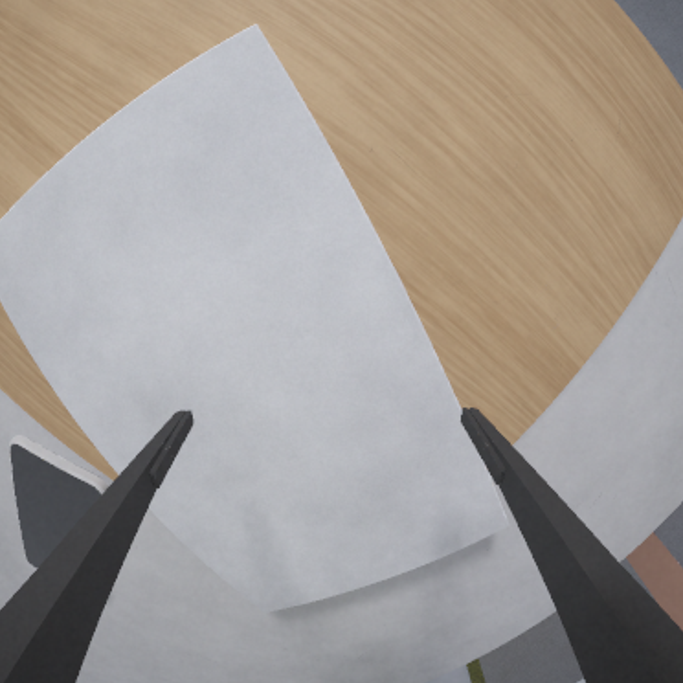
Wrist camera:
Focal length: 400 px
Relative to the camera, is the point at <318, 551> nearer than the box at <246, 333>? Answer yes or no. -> No.
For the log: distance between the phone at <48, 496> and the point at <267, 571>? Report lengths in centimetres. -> 13.5 centimetres.
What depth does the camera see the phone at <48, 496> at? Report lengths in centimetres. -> 17.8 centimetres.
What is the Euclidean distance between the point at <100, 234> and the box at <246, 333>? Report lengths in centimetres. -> 6.4 centimetres.
